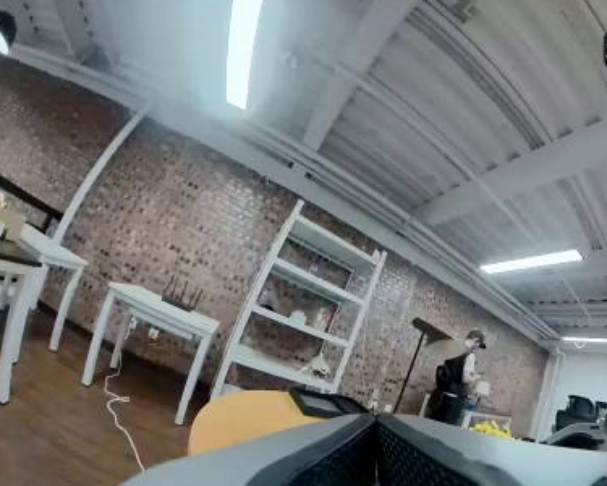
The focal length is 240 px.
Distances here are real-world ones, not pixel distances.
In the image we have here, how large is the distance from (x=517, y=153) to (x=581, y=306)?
9.357 feet

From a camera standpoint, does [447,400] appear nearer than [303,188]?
Yes

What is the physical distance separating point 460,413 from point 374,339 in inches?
53.80

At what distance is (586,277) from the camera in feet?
6.170

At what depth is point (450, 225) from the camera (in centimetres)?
292.9

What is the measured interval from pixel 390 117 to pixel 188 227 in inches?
89.17

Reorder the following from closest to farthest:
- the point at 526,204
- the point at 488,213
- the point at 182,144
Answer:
the point at 526,204 < the point at 488,213 < the point at 182,144

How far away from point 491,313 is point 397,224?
255.2 cm

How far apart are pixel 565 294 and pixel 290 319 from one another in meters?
4.251

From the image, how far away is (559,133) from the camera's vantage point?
1.201 meters

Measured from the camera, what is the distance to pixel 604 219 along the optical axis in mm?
1308

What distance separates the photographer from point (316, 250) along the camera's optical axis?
2.808 m

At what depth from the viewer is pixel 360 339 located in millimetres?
2707

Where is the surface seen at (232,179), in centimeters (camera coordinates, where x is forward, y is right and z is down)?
(286.6, -80.7, -71.7)

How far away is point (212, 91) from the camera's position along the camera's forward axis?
8.296 ft

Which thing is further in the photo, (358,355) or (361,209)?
(361,209)

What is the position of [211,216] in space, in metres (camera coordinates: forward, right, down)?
(2.718, -0.984, -0.293)

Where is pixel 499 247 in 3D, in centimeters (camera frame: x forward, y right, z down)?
(269.1, 266.6, -3.7)

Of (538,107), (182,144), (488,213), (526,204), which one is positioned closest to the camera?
(538,107)

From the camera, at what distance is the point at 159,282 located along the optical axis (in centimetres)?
244.6

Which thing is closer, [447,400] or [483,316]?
[447,400]

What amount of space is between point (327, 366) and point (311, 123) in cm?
223.1

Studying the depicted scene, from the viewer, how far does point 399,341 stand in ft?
9.197
